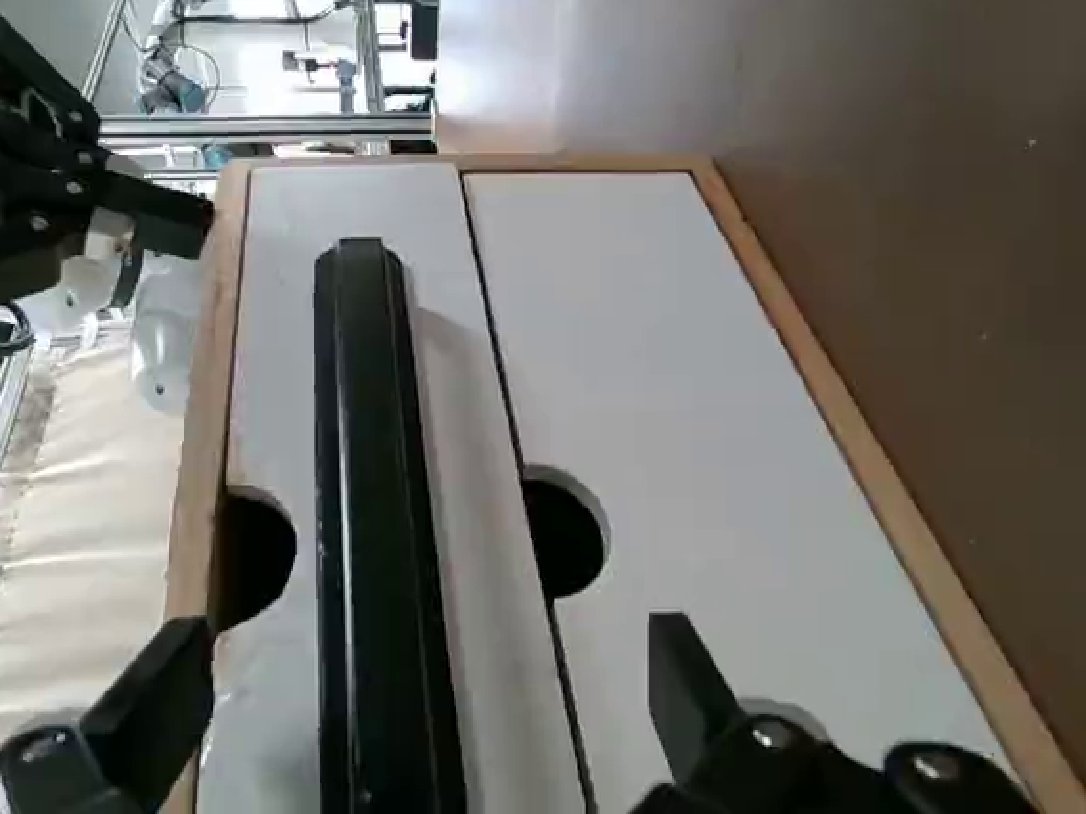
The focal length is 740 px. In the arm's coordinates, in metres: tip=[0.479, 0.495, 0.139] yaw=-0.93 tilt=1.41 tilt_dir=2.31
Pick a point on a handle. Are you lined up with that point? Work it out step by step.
Handle: pixel (380, 527)
Where the gripper would land, going straight down: (434, 617)
Offset right in the image ≈ -0.014 m
Offset up in the image ≈ 0.015 m
Image right, in the arm's axes = (cos(yaw), sin(yaw)) = (cos(-0.93), sin(-0.93)) = (0.598, -0.802)
Image up, in the arm's axes = (-sin(yaw), cos(yaw)) = (0.802, 0.598)
Move = offset right · image right + offset up · image up = -0.014 · (0.598, -0.802) + 0.015 · (0.802, 0.598) = (0.004, 0.020) m
Goal = tip + move = (0.479, 0.495) + (0.004, 0.020) = (0.483, 0.515) m
Distance to move = √(0.004² + 0.020²) = 0.02040 m
Lined up (within 0.02 m)? 0.02040 ≥ 0.02, so no
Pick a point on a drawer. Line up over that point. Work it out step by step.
Drawer: pixel (282, 414)
Where the gripper would land, going straight down: (434, 617)
Offset right in the image ≈ -0.076 m
Offset up in the image ≈ 0.024 m
Image right, in the arm's axes = (cos(yaw), sin(yaw)) = (cos(-0.93), sin(-0.93)) = (0.598, -0.802)
Image up, in the arm's axes = (-sin(yaw), cos(yaw)) = (0.802, 0.598)
Move = offset right · image right + offset up · image up = -0.076 · (0.598, -0.802) + 0.024 · (0.802, 0.598) = (-0.026, 0.075) m
Goal = tip + move = (0.479, 0.495) + (-0.026, 0.075) = (0.453, 0.570) m
Distance to move = √((-0.026)² + 0.075²) = 0.079 m
Lined up before the move (within 0.02 m)? 0.079 ≥ 0.02, so no
